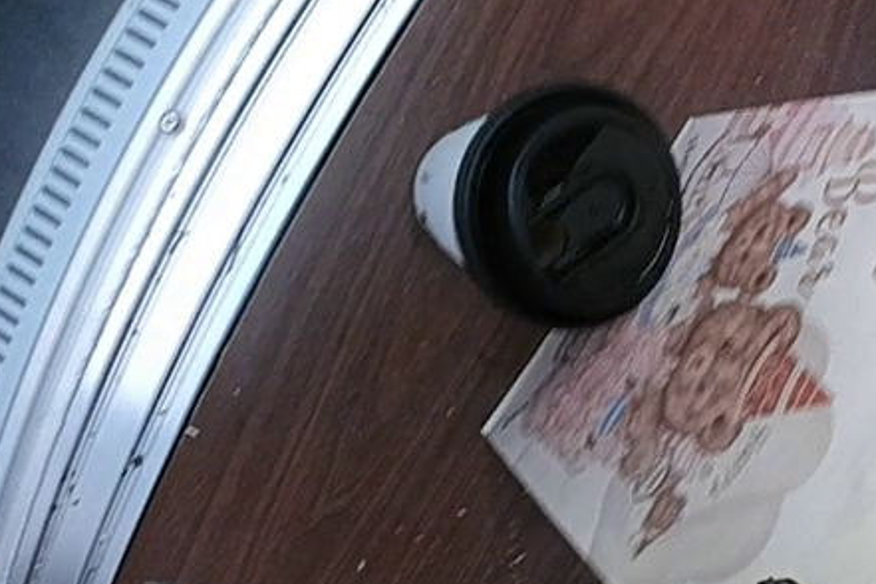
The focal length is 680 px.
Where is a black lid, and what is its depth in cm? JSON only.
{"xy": [571, 201], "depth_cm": 21.4}
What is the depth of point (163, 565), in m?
0.327
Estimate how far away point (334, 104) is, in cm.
31.8
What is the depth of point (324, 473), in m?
0.340
